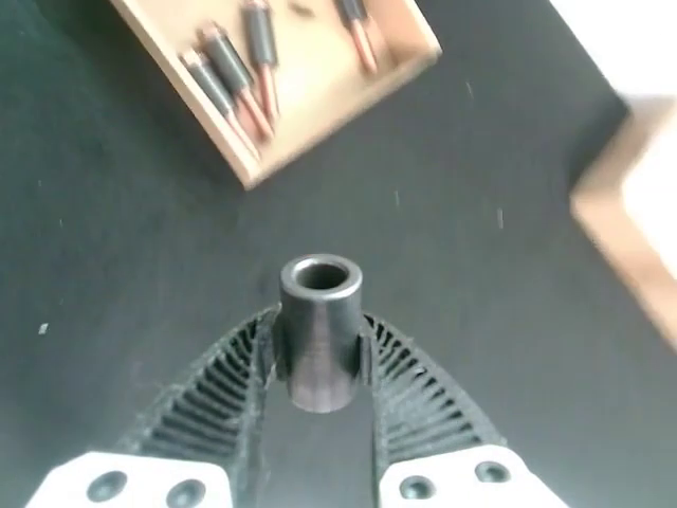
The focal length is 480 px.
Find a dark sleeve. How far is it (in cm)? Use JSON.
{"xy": [319, 355], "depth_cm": 11.8}
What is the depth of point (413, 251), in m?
0.35
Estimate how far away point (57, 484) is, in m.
0.07
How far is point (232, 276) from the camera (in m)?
0.31
